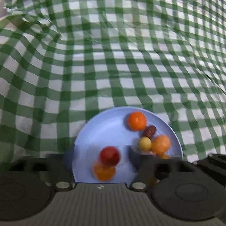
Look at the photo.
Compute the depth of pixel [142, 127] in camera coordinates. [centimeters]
23.8 cm
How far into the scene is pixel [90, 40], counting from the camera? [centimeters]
39.0 cm
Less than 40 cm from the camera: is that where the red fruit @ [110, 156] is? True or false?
True
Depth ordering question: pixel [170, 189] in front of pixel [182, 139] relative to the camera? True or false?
True
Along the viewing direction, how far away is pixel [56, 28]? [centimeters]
34.2 cm
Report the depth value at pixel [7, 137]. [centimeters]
14.2 cm
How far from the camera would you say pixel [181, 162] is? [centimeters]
8.4 cm
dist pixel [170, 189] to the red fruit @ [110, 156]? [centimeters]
13.6 cm
